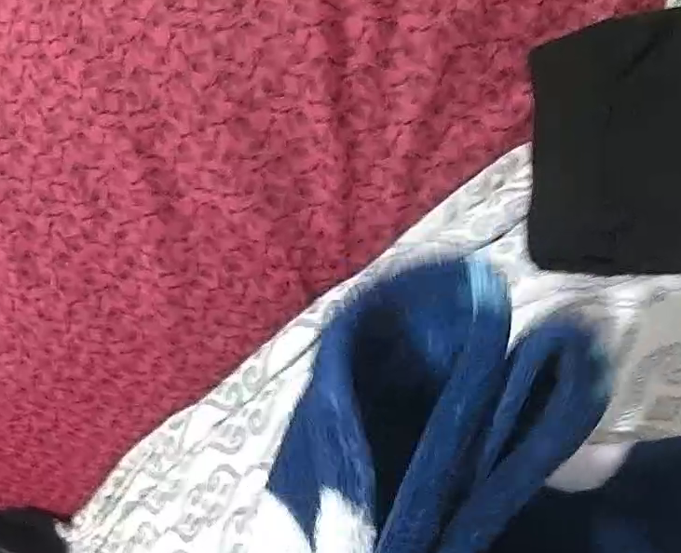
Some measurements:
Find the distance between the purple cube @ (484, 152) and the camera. Purple cube not visible
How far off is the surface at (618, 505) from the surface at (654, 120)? Roughly 237 mm
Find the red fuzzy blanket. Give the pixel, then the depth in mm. (242, 128), 443 mm
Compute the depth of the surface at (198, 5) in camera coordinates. Roughly 401 mm
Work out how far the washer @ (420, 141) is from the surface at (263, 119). Not in frame
